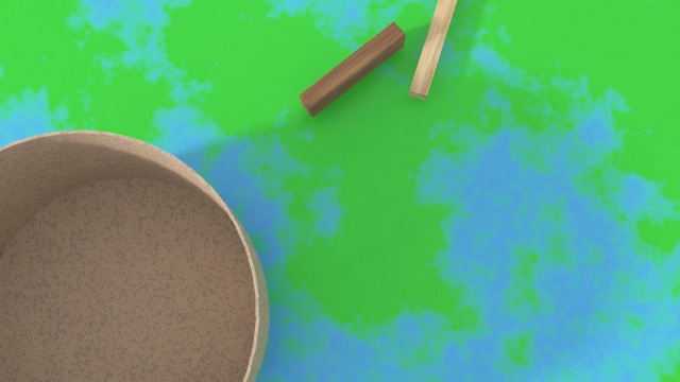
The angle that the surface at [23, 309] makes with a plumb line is 90°.
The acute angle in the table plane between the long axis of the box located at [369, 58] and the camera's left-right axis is 39°.
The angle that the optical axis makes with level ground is 80°.
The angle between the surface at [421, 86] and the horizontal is 0°.
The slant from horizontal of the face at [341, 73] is 1°.
